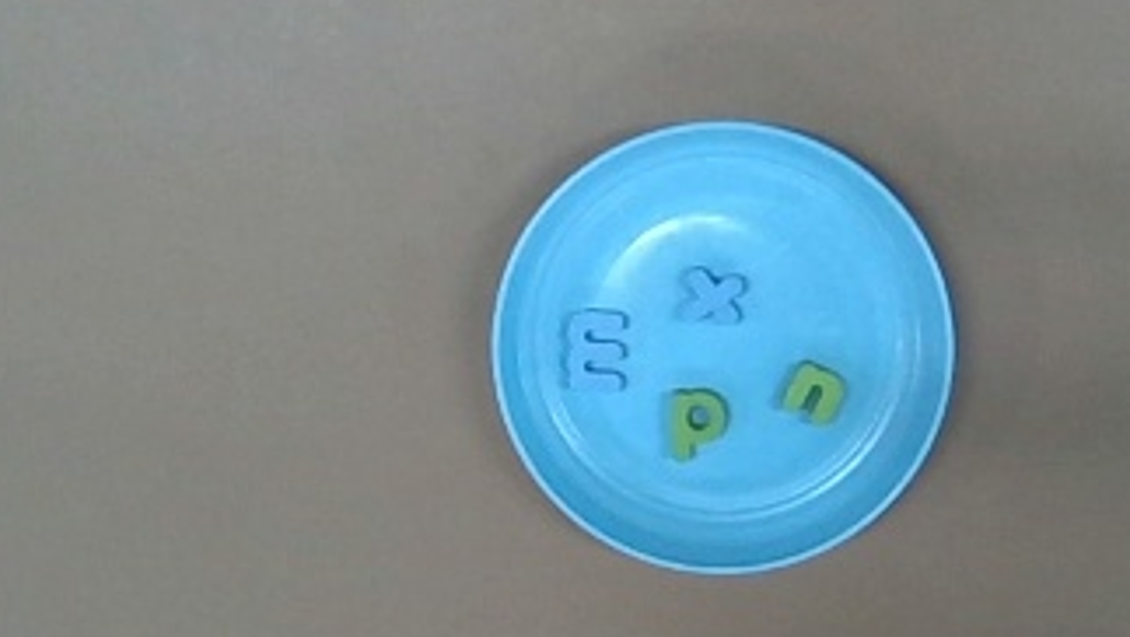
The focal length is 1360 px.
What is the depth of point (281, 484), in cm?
63.1
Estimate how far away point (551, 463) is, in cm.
60.6
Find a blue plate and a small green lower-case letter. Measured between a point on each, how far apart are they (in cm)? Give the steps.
Blue plate: at (722, 320), depth ≈ 60.7 cm
Small green lower-case letter: at (697, 411), depth ≈ 61.2 cm
Offset across the image ≈ 4.2 cm
Depth offset = 61.2 − 60.7 = 0.5 cm
Straight-line distance = √(offset across the image² + depth offset²) = √(4.2² + 0.5²) = 4.2 cm
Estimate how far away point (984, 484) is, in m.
0.620
